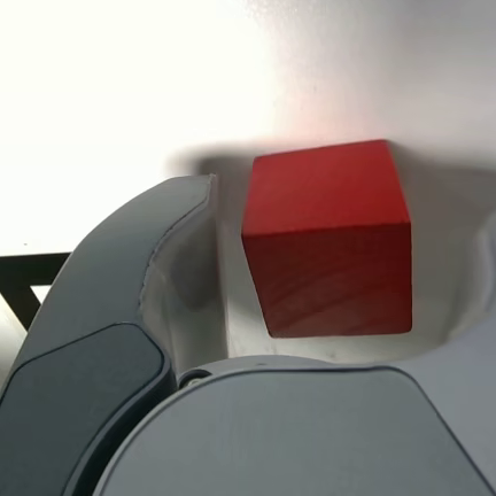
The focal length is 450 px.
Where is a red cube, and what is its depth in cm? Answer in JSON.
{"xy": [326, 238], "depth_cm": 10.5}
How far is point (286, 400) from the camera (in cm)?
5.7
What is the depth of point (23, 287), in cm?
20.1
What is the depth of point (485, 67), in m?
0.115
